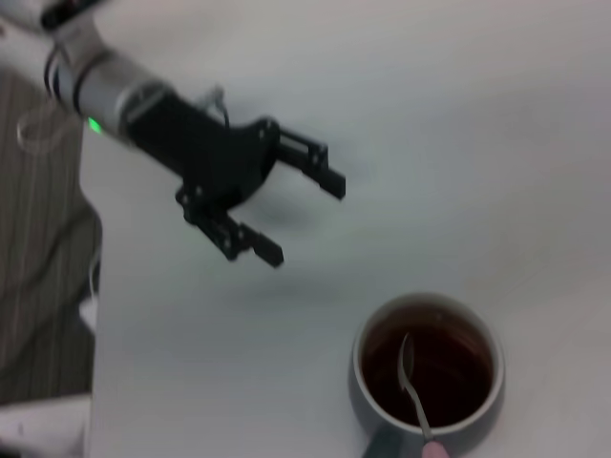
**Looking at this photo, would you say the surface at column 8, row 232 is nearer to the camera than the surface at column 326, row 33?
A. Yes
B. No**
B. No

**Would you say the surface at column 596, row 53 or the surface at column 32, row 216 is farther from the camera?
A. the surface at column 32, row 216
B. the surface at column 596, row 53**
A. the surface at column 32, row 216

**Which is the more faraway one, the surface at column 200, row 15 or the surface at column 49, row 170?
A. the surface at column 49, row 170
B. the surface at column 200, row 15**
A. the surface at column 49, row 170

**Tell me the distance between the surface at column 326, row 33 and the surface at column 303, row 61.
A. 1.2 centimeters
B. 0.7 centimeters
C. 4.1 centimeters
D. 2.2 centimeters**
C. 4.1 centimeters

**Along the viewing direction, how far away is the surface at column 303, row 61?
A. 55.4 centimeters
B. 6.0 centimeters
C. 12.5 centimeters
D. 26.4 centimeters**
A. 55.4 centimeters

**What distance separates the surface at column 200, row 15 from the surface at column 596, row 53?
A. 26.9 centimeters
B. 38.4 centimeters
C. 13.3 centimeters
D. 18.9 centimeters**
B. 38.4 centimeters

